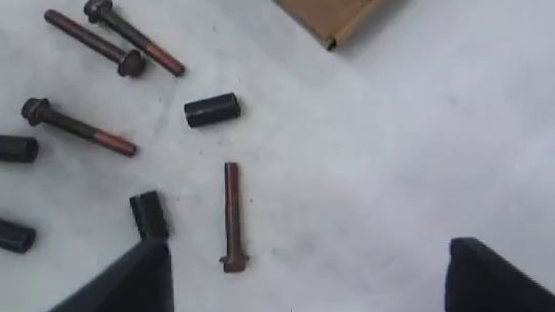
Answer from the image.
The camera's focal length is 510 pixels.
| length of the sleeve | 3.6 centimetres |
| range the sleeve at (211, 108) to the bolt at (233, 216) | 7.3 centimetres |
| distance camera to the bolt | 33.6 centimetres |
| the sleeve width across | 1.7 centimetres |
